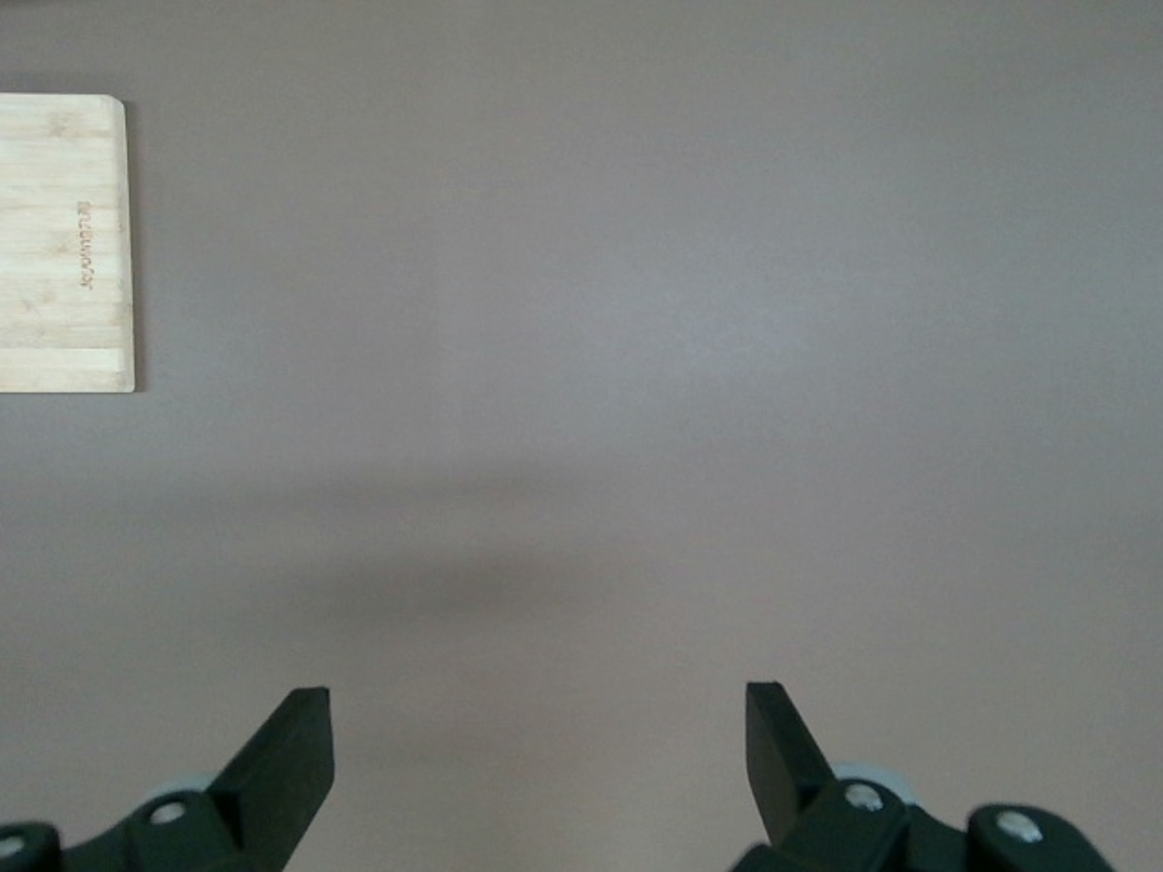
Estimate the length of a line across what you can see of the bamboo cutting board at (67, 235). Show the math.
Real size ≈ 23.9 cm
Edge pixels: (67, 95), (67, 391)
Size in pixels = 391 − 95 = 296 px
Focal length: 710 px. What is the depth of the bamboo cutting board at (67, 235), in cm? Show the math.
Distance from the camera = focal length × real size / size in pixels = 710 × 23.9 / 296 = 57.3 cm
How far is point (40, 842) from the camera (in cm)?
9.7
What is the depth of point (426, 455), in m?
0.600
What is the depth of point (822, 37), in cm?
57.5
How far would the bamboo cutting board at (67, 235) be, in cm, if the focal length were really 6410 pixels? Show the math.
Distance from the camera = focal length × real size / size in pixels = 6410 × 23.9 / 296 = 517.6 cm
